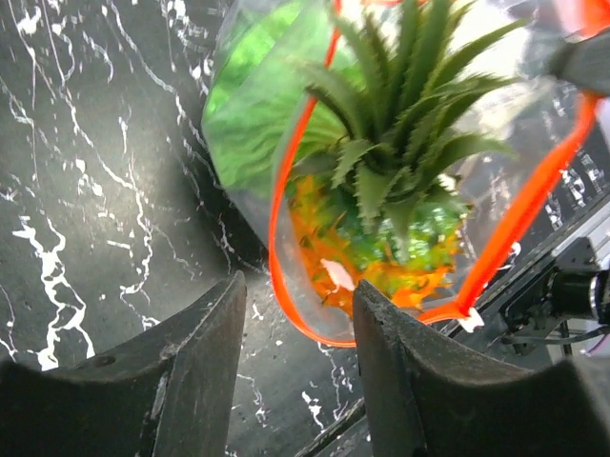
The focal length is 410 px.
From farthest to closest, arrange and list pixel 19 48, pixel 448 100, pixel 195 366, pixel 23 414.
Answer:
pixel 19 48 → pixel 448 100 → pixel 195 366 → pixel 23 414

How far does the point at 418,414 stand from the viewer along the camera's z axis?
0.210 feet

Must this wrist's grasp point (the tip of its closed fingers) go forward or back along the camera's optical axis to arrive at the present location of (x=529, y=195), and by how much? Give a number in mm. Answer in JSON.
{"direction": "forward", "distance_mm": 31}

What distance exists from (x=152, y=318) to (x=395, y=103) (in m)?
0.257

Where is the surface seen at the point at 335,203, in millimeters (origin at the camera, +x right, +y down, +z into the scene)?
(15, -12, 203)

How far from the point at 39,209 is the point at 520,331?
20.48 inches

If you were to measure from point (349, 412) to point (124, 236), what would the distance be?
262 mm

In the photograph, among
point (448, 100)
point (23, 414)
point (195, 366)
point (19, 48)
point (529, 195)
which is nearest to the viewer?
point (23, 414)

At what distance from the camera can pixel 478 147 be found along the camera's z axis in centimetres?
16.5

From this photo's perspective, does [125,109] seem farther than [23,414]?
Yes

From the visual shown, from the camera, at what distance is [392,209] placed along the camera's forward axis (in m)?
0.181

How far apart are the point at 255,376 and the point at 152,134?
0.222 m

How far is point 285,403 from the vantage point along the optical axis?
366 mm

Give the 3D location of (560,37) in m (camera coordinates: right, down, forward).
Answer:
(0.087, -0.065, 0.140)

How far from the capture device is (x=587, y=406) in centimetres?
3.2

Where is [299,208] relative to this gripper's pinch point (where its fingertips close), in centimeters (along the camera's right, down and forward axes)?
(0.0, -3.0, 6.1)

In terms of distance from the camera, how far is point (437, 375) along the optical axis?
0.060m

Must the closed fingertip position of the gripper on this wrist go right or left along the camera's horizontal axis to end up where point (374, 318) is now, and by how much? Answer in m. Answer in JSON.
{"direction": "right", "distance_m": 0.020}

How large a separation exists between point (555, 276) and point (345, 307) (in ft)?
1.385

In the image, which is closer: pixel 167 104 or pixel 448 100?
pixel 448 100

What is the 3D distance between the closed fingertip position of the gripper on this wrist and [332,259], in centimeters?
6.5

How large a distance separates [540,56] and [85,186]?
30.2 cm

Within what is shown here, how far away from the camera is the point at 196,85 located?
355 mm

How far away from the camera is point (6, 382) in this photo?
0.120 feet

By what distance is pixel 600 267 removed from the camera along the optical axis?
584mm

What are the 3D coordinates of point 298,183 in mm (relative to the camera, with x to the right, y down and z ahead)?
(-3, -23, 206)
